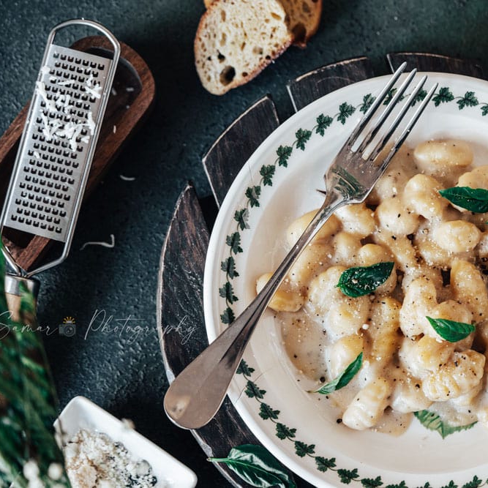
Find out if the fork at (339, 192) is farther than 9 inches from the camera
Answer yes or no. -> Yes
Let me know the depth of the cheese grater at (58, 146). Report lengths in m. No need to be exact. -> 0.51 metres
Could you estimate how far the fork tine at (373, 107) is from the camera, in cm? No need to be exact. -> 48 centimetres
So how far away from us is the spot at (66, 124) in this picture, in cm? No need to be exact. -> 51 centimetres
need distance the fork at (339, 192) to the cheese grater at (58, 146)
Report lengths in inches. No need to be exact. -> 6 inches
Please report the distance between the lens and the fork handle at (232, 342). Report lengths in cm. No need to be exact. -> 48 centimetres
